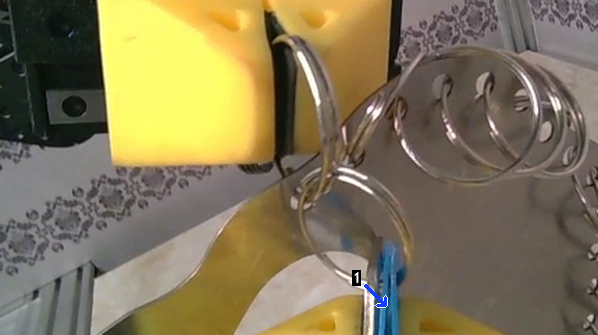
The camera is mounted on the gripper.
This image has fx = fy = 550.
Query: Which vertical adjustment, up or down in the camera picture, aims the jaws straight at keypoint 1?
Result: Up.
